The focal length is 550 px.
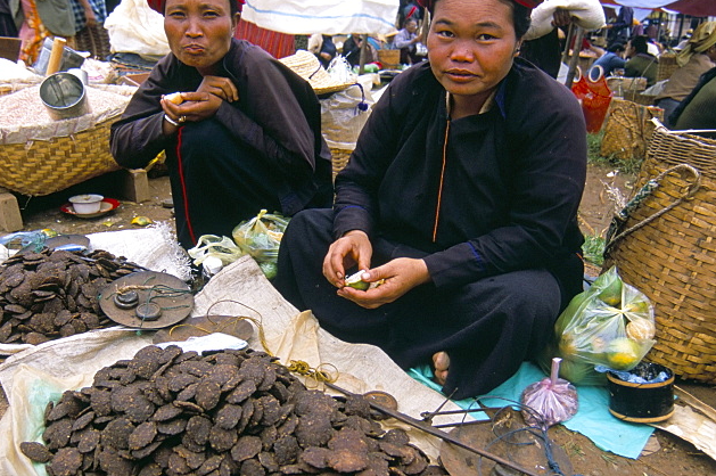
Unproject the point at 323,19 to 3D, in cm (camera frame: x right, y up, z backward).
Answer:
(-27, 170, -438)

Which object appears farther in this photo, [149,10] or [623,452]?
[149,10]

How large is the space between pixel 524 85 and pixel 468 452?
1443mm

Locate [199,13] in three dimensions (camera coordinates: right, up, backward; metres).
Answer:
(-0.77, 1.09, -2.69)

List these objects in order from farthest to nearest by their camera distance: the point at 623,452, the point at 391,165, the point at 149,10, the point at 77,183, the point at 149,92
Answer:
the point at 149,10, the point at 77,183, the point at 149,92, the point at 391,165, the point at 623,452

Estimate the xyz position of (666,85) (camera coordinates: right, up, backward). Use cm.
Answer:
(363, 178, -674)

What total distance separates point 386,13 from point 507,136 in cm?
270

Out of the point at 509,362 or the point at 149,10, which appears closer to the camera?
the point at 509,362

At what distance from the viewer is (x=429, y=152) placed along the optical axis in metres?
2.43

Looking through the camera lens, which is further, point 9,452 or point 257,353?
point 257,353

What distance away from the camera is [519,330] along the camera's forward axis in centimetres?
221

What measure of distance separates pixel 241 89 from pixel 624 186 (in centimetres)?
447

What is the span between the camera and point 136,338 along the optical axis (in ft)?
8.52

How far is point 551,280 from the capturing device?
232 cm

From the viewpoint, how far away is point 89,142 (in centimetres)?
392

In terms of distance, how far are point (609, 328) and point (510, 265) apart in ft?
1.76

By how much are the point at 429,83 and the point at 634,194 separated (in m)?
1.15

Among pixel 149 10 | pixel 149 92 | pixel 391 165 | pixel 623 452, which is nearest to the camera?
pixel 623 452

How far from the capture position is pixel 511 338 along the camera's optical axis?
2208 millimetres

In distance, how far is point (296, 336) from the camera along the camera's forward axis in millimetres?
2618

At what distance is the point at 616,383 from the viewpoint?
2327 mm

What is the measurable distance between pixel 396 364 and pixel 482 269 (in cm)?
61

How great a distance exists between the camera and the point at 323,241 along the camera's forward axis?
8.77ft
